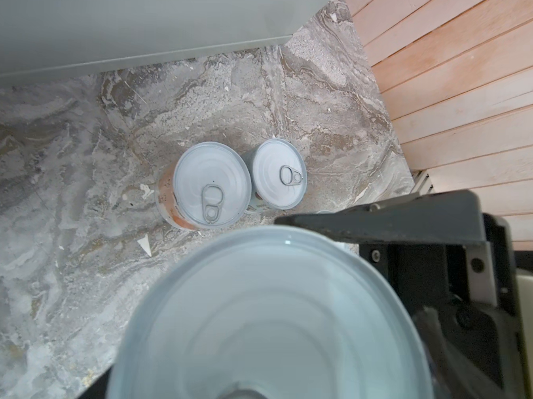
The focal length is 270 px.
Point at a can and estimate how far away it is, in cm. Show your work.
Pixel: (204, 185)
Edges: (200, 143), (206, 228)
Size in the image = sqrt((206 - 200)^2 + (228 - 143)^2) = 85 px
Physical size: about 7.2 cm
Distance = focal length * physical size / size in the image = 270 * 7.2 / 85 = 22.9 cm
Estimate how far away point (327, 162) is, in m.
0.44
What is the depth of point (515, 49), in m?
0.49
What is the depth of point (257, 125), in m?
0.36
